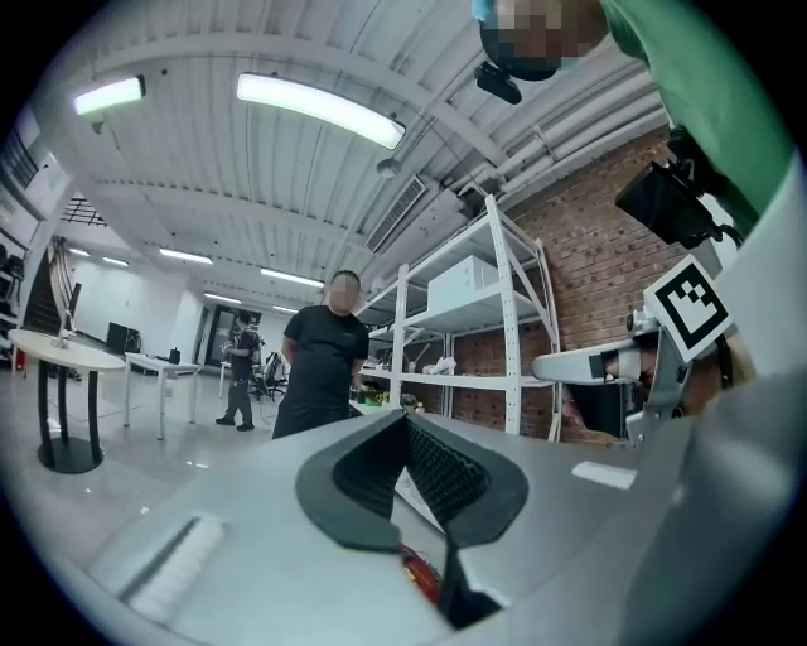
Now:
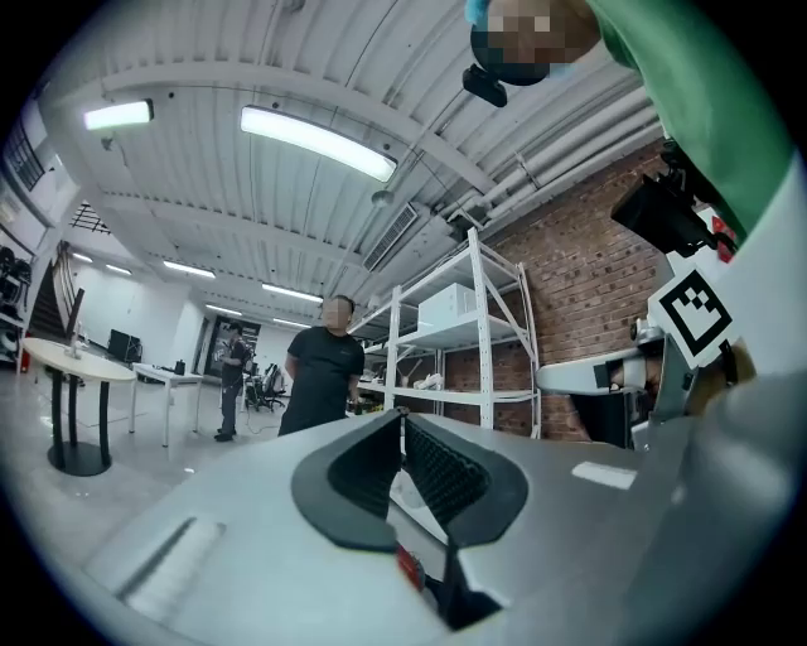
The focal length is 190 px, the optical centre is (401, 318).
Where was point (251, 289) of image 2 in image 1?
[250, 275]
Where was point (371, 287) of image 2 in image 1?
[374, 269]
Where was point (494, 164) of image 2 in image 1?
[508, 137]
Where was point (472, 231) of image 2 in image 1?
[490, 198]
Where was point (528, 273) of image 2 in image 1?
[547, 250]
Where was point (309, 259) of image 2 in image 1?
[309, 241]
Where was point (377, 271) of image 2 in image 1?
[381, 252]
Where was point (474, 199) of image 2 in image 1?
[487, 172]
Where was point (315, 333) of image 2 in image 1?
[315, 313]
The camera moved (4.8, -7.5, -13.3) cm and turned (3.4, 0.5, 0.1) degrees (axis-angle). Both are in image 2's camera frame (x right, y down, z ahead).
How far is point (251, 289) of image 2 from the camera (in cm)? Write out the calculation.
Match in image 1: (250, 275)
Lens distortion: too large to triangulate
Estimated depth ≈ 402.2 cm
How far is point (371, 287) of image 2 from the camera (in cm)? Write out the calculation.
Match in image 1: (374, 269)
Lens distortion: small
Corrected for the turn = (374, 269) rotated by (-3.4, -0.5, -0.1) degrees = (373, 281)
Shift in y = 281 − 287 = -6 px, too small to triangulate
Estimated depth ≈ 393.5 cm
